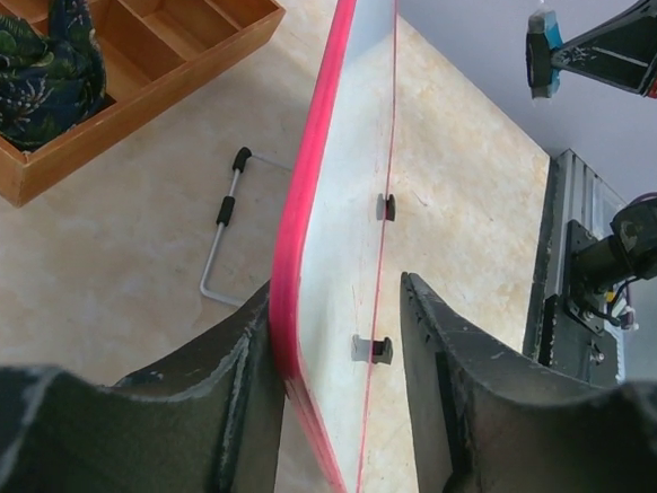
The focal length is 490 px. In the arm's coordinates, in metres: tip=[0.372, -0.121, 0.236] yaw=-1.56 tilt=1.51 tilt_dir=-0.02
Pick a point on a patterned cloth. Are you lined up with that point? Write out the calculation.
Patterned cloth: at (26, 76)
Spot straight below the gripper: (181, 437)
Gap right in the image: about -0.151 m
Gap up in the image: about 0.180 m
Image right, in the arm's axes = (cos(yaw), sin(yaw)) = (cos(-1.56), sin(-1.56)) = (0.011, -1.000)
Image up, in the arm's axes = (-sin(yaw), cos(yaw)) = (1.000, 0.011)
Move = gap right * image right + gap up * image up = -0.151 * (0.011, -1.000) + 0.180 * (1.000, 0.011) = (0.178, 0.153) m
Goal = tip + move = (0.372, -0.121) + (0.178, 0.153) = (0.550, 0.032) m
Distance to move = sqrt(0.178^2 + 0.153^2) = 0.235 m
Lined up (within 0.02 m)? 0.235 >= 0.02, so no
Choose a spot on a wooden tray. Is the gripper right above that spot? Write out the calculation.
Wooden tray: at (183, 21)
Spot straight below the gripper: (181, 437)
Gap right in the image: about -0.080 m
Gap up in the image: about 0.382 m
Image right, in the arm's axes = (cos(yaw), sin(yaw)) = (cos(-1.56), sin(-1.56)) = (0.011, -1.000)
Image up, in the arm's axes = (-sin(yaw), cos(yaw)) = (1.000, 0.011)
Move = gap right * image right + gap up * image up = -0.080 * (0.011, -1.000) + 0.382 * (1.000, 0.011) = (0.381, 0.084) m
Goal = tip + move = (0.372, -0.121) + (0.381, 0.084) = (0.753, -0.037) m
Distance to move = sqrt(0.381^2 + 0.084^2) = 0.390 m
Lined up (within 0.02 m)? 0.390 >= 0.02, so no
